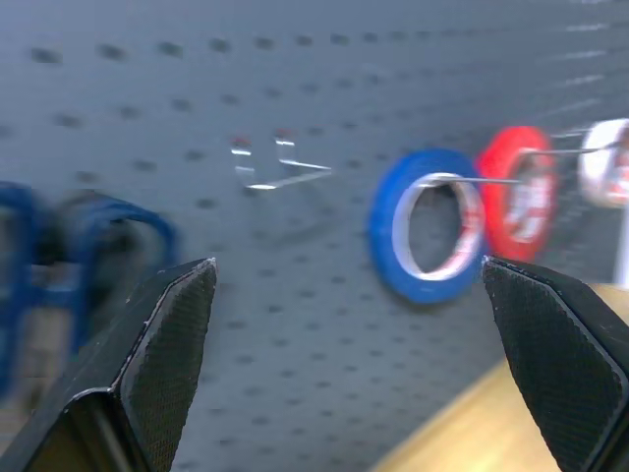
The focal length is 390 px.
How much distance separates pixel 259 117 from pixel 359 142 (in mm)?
68

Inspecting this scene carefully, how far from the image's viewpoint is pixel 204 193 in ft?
0.63

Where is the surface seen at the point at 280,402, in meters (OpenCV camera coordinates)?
(-0.020, 0.108, 0.253)

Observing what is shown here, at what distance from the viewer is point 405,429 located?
33.7 centimetres

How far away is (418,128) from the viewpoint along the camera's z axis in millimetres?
265

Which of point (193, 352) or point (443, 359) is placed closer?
point (193, 352)

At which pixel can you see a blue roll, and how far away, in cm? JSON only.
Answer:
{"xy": [428, 226], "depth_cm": 28.6}

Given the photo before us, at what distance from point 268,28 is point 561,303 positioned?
0.18m

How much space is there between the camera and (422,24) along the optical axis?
251 mm

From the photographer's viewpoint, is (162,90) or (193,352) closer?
(193,352)

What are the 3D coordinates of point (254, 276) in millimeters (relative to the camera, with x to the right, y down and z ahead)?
(-33, 22, 220)

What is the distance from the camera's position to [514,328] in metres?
0.09

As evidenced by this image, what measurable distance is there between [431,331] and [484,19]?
0.815 ft

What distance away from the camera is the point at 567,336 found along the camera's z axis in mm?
70

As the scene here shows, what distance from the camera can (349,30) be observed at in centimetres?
22.1

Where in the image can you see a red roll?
(516, 191)

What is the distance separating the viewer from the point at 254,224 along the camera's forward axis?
21.2 cm

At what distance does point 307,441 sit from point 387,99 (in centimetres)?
24.1

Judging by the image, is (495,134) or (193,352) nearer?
(193,352)
